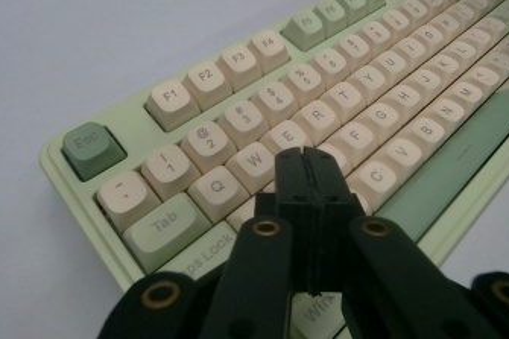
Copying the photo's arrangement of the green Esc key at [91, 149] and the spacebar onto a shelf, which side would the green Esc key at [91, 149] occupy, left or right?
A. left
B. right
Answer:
A
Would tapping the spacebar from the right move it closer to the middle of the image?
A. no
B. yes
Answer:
B
